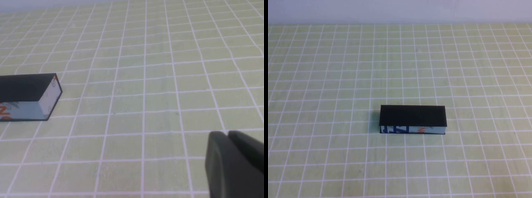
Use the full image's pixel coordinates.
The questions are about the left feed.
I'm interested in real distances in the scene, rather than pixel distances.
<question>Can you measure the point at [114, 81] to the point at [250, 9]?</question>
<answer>approx. 36.3 cm</answer>
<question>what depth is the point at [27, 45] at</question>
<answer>approx. 57.5 cm</answer>
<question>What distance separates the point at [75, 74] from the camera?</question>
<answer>approx. 45.0 cm</answer>
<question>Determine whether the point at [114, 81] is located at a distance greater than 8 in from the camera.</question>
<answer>yep</answer>
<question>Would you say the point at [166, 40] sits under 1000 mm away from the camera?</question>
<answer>yep</answer>
